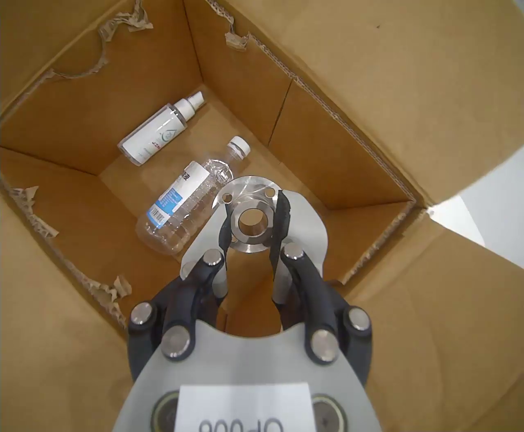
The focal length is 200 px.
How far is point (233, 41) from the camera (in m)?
0.166
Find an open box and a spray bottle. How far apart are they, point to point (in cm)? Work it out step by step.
Open box: pixel (327, 142), depth ≈ 17.8 cm
Spray bottle: pixel (155, 131), depth ≈ 26.5 cm
Difference in the image plane ≈ 20.9 cm
Depth difference = 26.5 - 17.8 = 8.7 cm
Distance = sqrt(difference in the image plane^2 + depth difference^2) = sqrt(20.9^2 + 8.7^2) = 22.6 cm
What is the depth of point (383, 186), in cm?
16.5
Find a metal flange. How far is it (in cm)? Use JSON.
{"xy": [245, 188], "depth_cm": 12.5}
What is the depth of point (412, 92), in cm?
12.4
